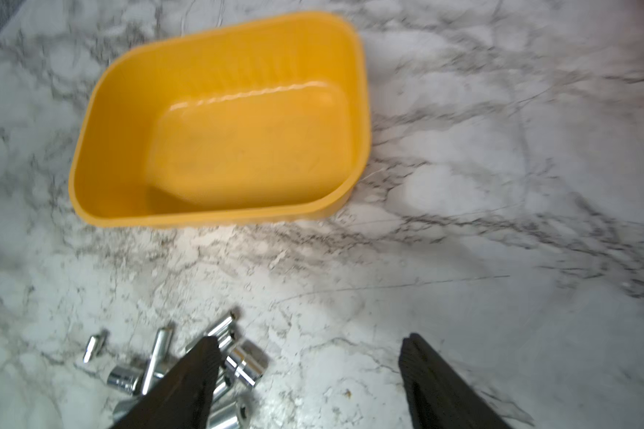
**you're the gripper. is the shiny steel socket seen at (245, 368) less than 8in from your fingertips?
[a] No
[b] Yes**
b

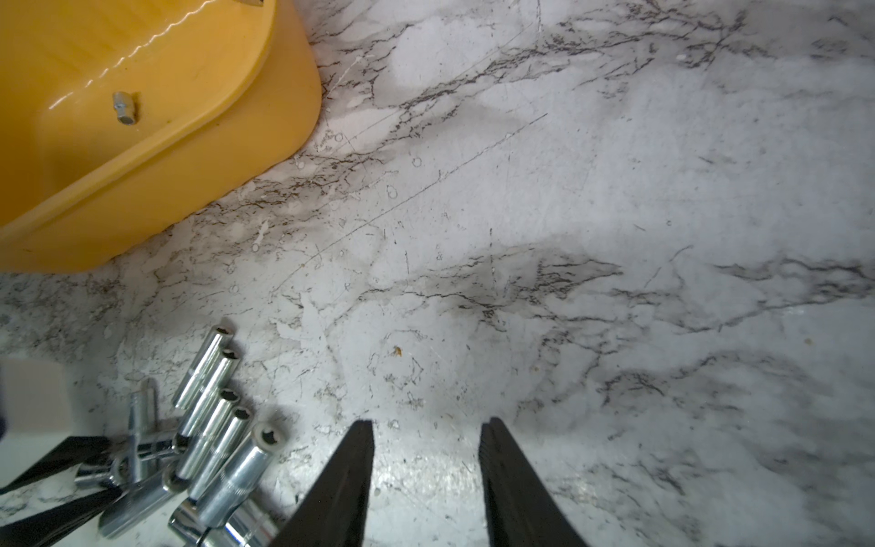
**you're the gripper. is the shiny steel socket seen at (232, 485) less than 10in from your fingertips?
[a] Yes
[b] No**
a

